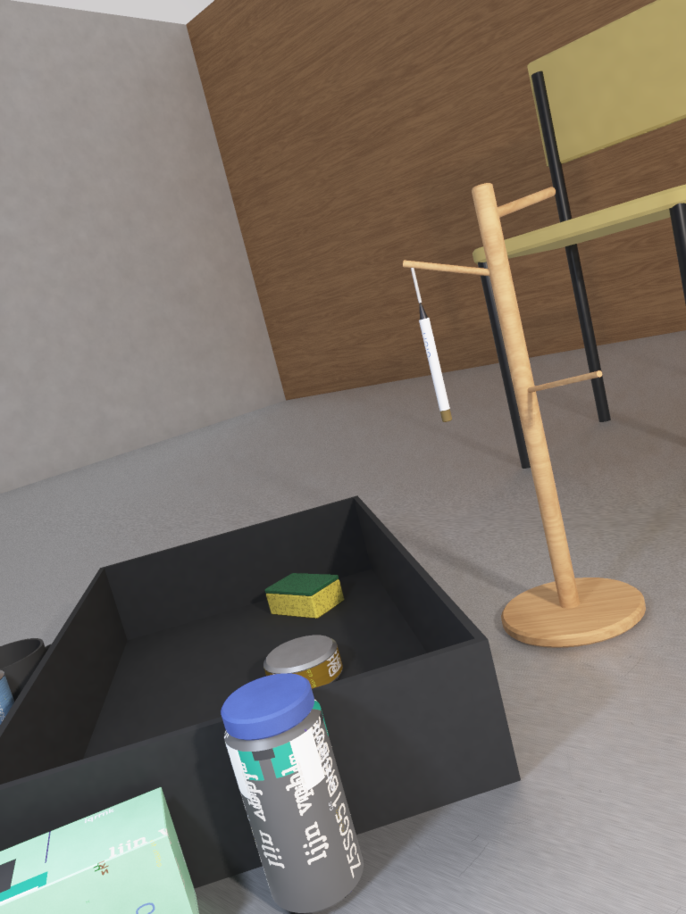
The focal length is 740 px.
Tell me the depth offset from the marker located at (434, 366) to the sponge located at (305, 594). Give it in millimetres. A rough figure will do.
206
In this picture, how far from the camera is the can located at (306, 660)? Give it in millimetres. A rough figure will do.
805
What's the 3D distance the surface at (594, 188) to the surface at (520, 323)? Give it in millimetres. A rough figure will do.
2966
I want to know how far the surface at (520, 323) is from the camera. Give it in millimetres. A rough figure will do.
774
Along the viewing direction, how far away is the jar located at (292, 793)? Give it in millimetres. A rough figure will do.
479
The can located at (306, 660) and the marker located at (434, 366): distance? Give it in millimetres. A rough figure will do.
346
At what distance from the camera does the surface at (347, 860) appear? Give it in millimetres. A rough figure will do.
502
Who's farther from the camera here, the surface at (153, 221) or the surface at (6, 640)?
surface at (153, 221)
